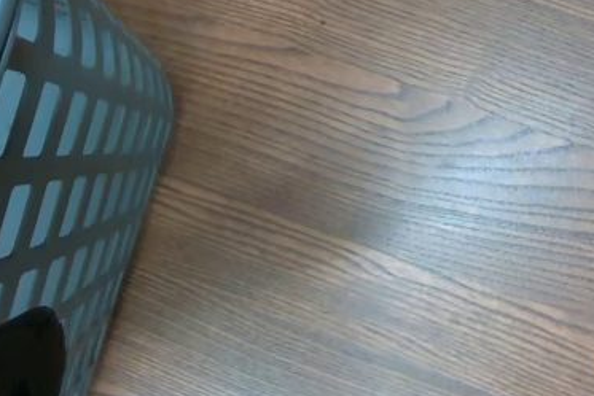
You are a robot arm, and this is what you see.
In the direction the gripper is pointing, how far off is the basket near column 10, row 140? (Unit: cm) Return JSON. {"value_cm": 7.9}
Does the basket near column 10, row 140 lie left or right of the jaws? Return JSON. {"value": "left"}
